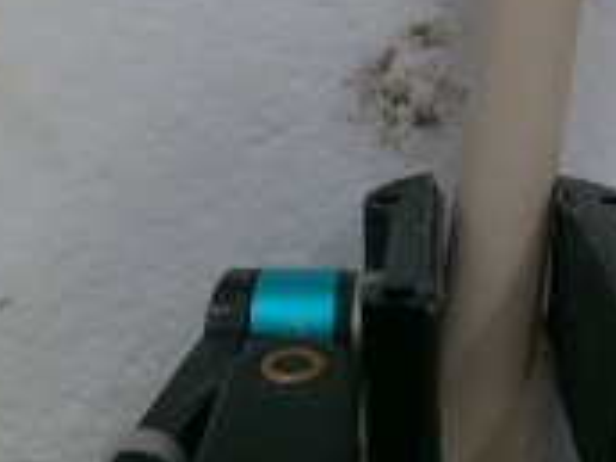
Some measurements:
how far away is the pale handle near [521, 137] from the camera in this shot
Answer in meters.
0.092 m.
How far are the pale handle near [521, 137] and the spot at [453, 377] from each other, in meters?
0.030 m.
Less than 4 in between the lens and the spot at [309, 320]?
Yep.
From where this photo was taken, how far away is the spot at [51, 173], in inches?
4.8 in.
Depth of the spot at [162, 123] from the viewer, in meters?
0.122 m.
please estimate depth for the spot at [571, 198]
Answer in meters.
0.089 m.
